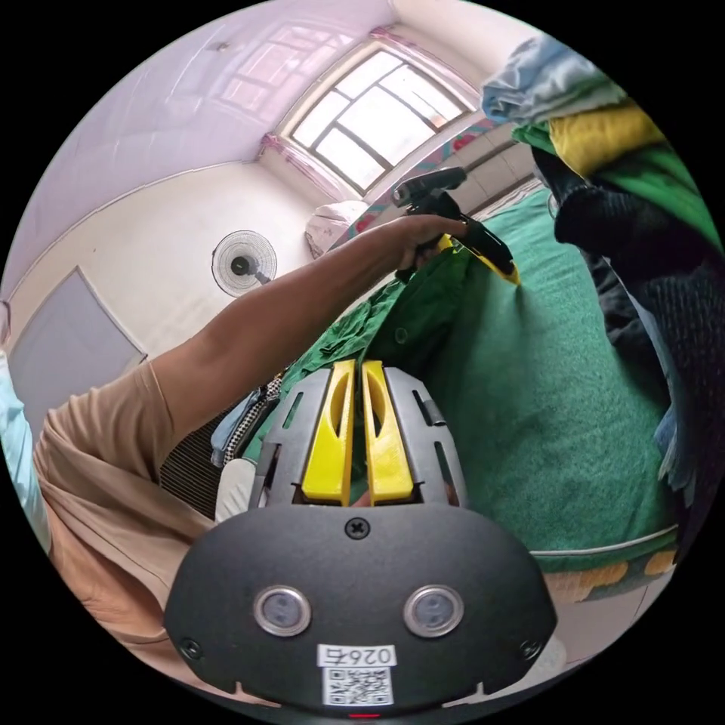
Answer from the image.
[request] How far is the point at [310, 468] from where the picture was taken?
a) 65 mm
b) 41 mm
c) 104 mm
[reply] a
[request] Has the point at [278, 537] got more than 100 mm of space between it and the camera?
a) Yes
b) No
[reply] b
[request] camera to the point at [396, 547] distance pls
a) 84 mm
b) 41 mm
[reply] b
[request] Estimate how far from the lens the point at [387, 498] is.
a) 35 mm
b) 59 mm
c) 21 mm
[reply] b
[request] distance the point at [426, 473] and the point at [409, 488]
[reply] 7 mm
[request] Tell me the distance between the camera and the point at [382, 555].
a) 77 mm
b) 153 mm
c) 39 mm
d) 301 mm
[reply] c
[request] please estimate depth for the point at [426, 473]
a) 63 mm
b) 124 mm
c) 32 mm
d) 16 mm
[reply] a
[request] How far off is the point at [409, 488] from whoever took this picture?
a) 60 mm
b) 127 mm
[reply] a
